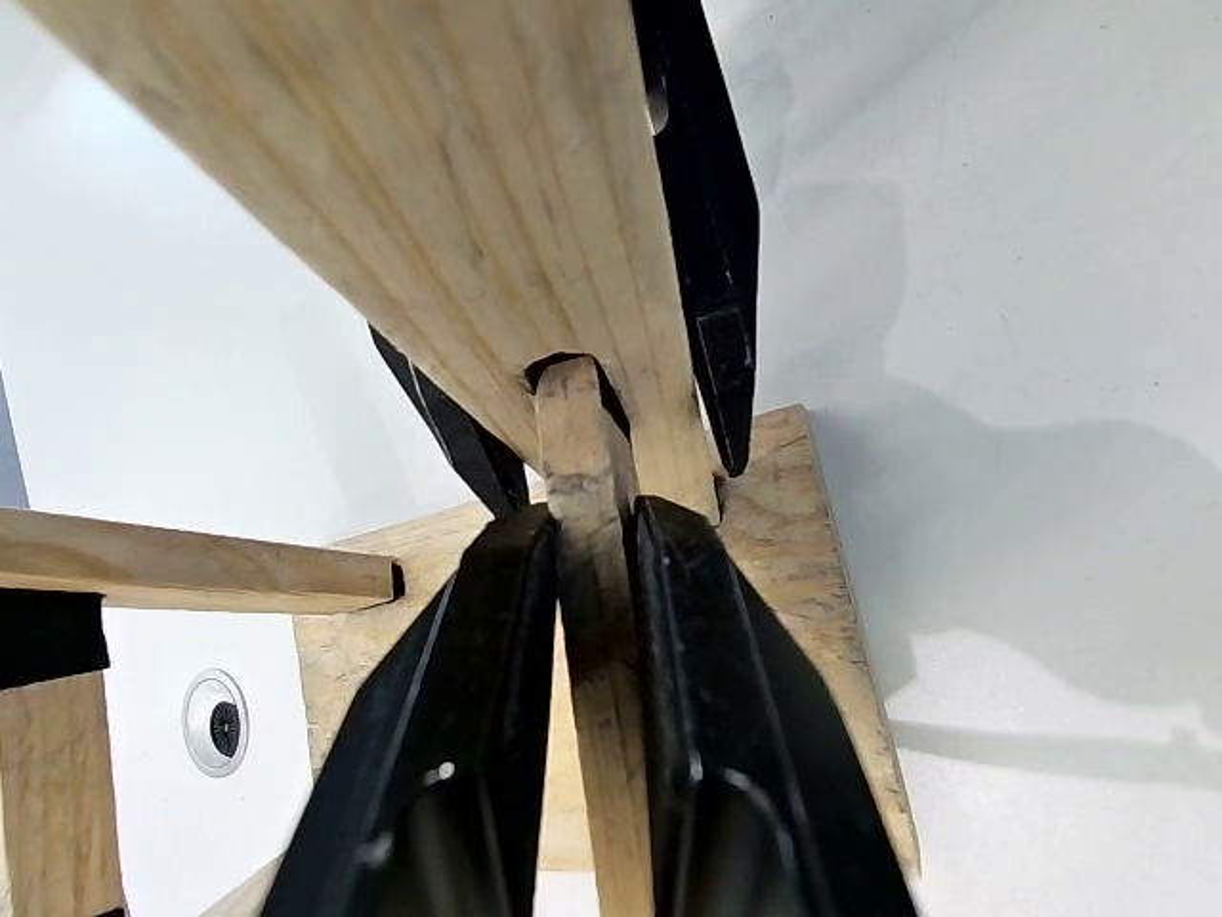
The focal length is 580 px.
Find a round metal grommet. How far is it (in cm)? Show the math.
Pixel: (214, 707)
Edges: (214, 669), (214, 776)
Size in the image = 776 − 669 = 107 px
Physical size ≈ 5.5 cm
Depth = focal length × physical size / size in the image = 580 × 5.5 / 107 = 29.8 cm
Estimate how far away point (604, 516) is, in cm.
9.0
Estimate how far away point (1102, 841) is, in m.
0.15
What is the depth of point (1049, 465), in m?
0.16
